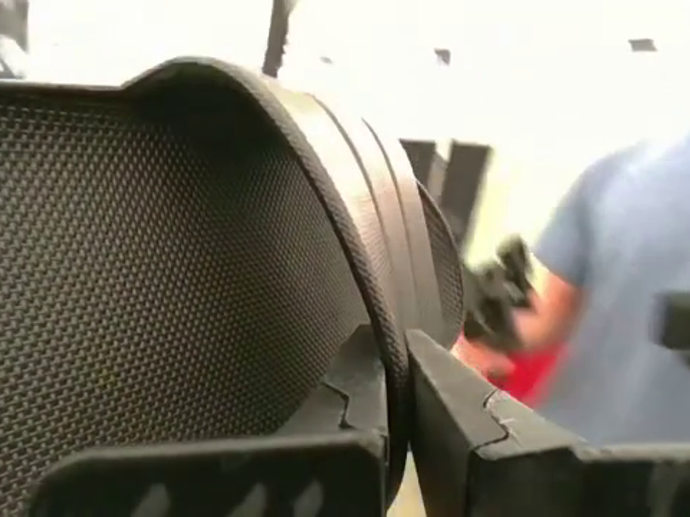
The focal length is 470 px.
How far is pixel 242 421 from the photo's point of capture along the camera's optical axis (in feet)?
0.508

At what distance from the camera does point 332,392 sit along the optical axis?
72 millimetres

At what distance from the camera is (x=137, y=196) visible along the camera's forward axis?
14.5 centimetres

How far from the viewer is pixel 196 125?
0.488 feet

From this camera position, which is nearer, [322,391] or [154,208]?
[322,391]

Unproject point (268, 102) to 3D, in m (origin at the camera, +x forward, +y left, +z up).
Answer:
(0.092, 0.015, 0.031)

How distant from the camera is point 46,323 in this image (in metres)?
0.130

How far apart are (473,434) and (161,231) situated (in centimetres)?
12.1

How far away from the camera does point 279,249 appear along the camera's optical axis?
172mm

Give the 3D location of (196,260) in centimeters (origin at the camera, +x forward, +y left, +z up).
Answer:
(15.5, 4.9, -0.1)

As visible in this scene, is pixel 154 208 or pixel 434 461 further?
pixel 154 208

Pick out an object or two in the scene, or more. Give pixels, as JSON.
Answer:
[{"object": "blue shirt", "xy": [637, 273]}]

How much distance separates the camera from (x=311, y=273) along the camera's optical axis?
176mm

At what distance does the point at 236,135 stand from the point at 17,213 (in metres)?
0.066

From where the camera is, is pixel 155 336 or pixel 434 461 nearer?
pixel 434 461

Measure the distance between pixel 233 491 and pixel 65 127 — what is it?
134mm

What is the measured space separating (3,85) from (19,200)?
0.031m

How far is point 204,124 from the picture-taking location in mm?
149
